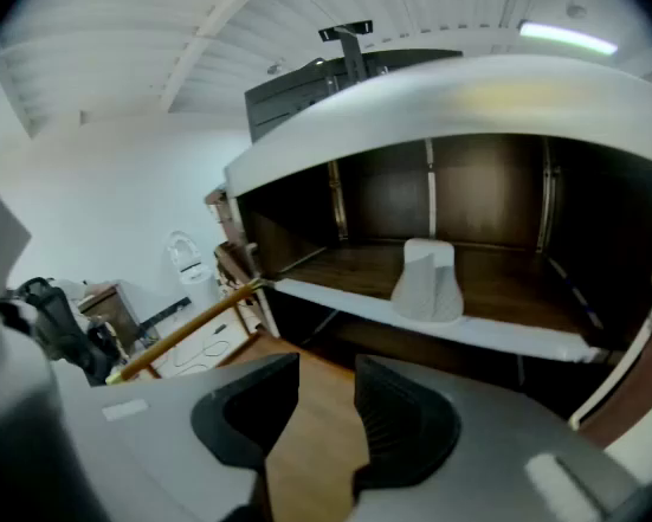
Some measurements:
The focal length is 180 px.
In this photo, of the spot at column 395, row 245 and the spot at column 214, row 324, the more distant one is the spot at column 214, row 324.
Between the spot at column 451, row 305 and the spot at column 253, row 350, the distance is 41.9 centimetres.
In the depth comparison of the spot at column 451, row 305 and the spot at column 481, row 226, the closer one is the spot at column 451, row 305.
The spot at column 317, row 418 and the spot at column 214, row 324 are 174.9 centimetres apart.
The z-distance from the camera to the spot at column 400, row 159 is 49.4 centimetres.
Of the spot at column 317, row 418 and the spot at column 253, row 350, the one farther from the camera is the spot at column 253, row 350.
